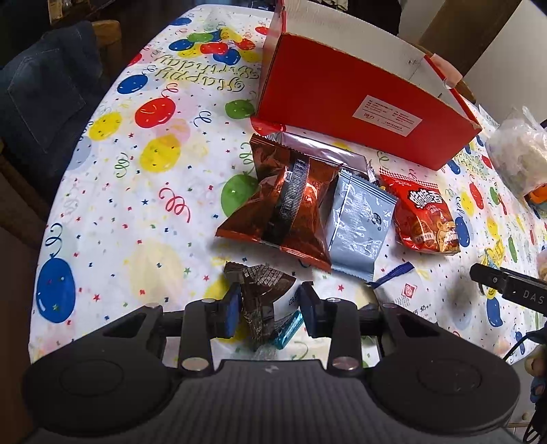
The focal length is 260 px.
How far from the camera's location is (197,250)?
19.1 centimetres

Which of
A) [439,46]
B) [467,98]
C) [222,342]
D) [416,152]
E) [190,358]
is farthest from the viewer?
[439,46]

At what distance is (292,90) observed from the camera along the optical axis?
229 millimetres

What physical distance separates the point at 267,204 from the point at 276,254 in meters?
0.050

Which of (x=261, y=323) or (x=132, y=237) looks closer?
(x=261, y=323)

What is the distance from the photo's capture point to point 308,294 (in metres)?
0.123

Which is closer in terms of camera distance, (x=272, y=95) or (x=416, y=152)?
(x=272, y=95)

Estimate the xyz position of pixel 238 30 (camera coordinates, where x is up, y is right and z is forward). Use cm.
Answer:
(36.5, -6.0, 36.9)

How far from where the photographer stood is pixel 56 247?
0.515 feet

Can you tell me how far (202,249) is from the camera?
192 millimetres

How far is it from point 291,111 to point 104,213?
21.0 cm

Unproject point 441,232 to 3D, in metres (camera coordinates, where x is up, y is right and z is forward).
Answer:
(-0.005, 0.180, 0.228)

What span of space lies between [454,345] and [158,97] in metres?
0.328

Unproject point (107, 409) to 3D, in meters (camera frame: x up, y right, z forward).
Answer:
(-0.039, -0.035, 0.036)

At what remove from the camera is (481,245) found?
0.291 metres

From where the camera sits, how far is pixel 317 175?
18.5cm

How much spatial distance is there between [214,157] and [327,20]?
311mm

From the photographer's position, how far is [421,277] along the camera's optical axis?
0.234 m

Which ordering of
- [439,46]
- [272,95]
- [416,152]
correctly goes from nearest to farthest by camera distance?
[272,95] → [416,152] → [439,46]

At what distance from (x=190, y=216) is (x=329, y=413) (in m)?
0.183

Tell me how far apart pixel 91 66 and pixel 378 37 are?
0.526m

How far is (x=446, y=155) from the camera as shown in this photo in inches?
11.30

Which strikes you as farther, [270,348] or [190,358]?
[270,348]
